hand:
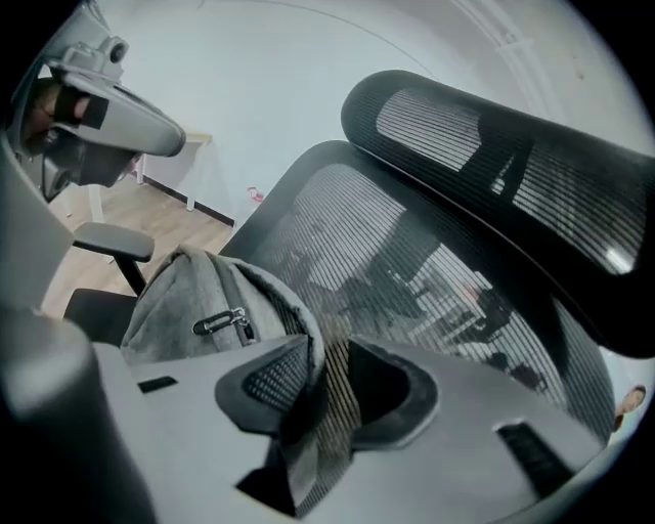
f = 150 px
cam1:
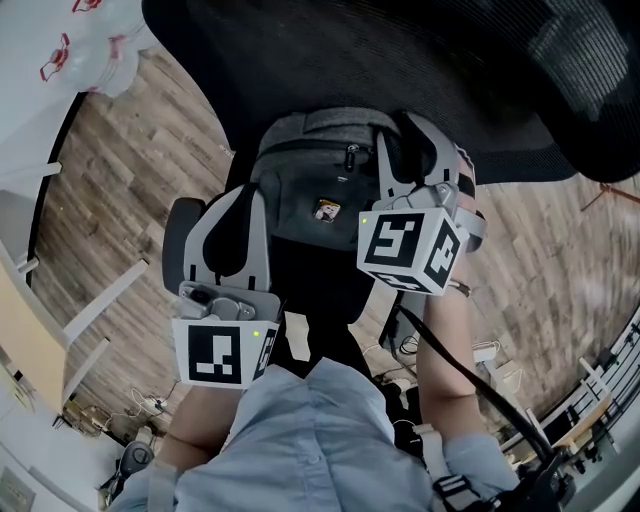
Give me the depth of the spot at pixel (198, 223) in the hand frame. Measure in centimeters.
114.0 centimeters
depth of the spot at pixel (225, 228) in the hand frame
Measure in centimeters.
125.6 centimeters
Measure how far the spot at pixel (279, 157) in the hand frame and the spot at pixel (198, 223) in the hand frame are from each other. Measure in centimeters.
93.6 centimeters
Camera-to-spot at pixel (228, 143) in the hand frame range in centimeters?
93.1 centimeters
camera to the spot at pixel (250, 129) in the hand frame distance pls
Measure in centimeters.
88.8 centimeters
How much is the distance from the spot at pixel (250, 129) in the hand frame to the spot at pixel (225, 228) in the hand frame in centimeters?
86.8 centimeters
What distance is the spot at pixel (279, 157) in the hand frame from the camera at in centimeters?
102.4 centimeters
